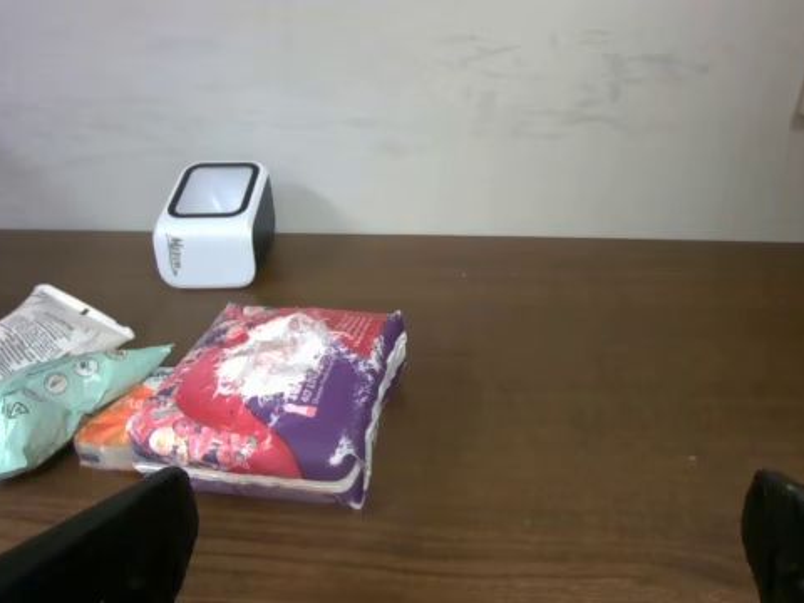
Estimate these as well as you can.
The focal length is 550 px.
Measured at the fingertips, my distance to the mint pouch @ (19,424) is 30.5 centimetres.
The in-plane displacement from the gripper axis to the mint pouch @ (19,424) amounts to 23.7 centimetres to the left and 10.8 centimetres down.
